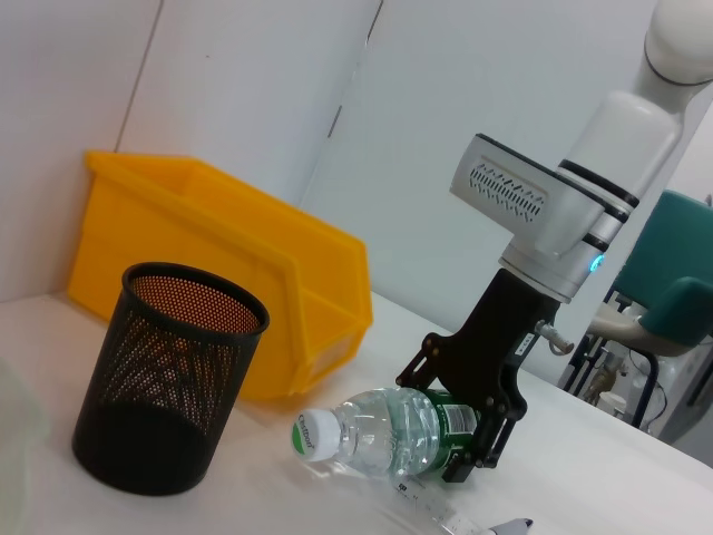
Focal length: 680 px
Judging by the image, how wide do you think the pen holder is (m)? 0.076
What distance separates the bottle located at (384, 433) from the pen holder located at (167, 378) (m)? 0.158
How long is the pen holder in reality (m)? 0.128
